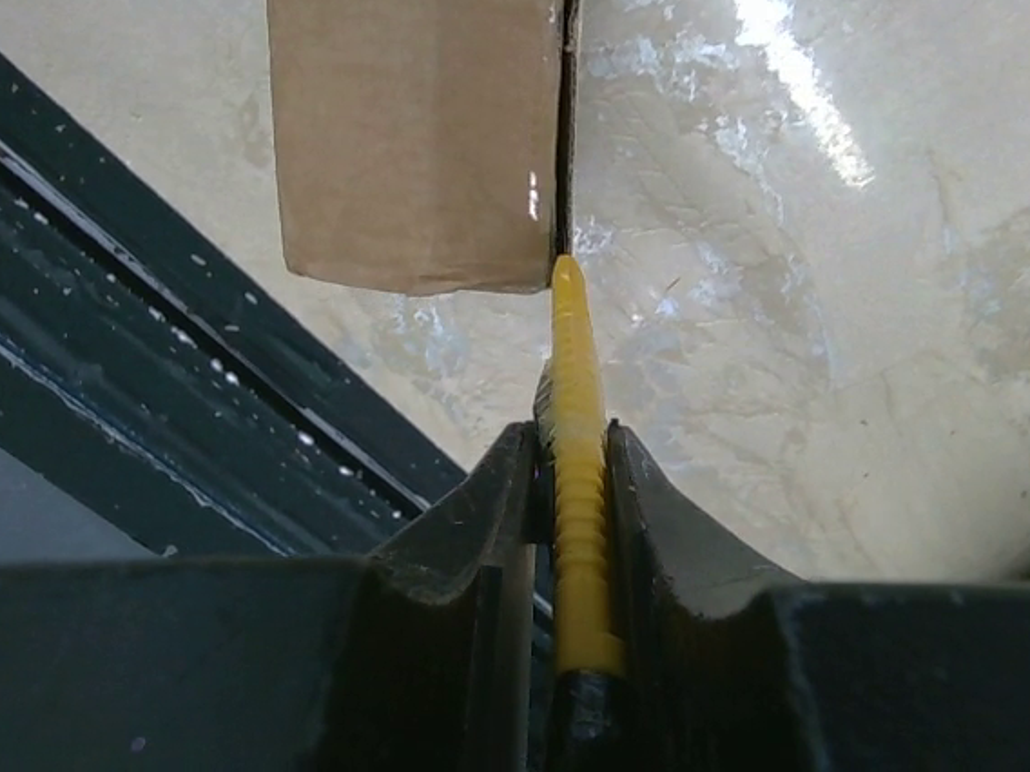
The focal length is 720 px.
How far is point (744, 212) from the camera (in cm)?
27.4
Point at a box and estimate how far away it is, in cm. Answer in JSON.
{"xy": [421, 19], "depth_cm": 15.5}
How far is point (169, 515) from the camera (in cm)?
34.3
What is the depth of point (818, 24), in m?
0.240
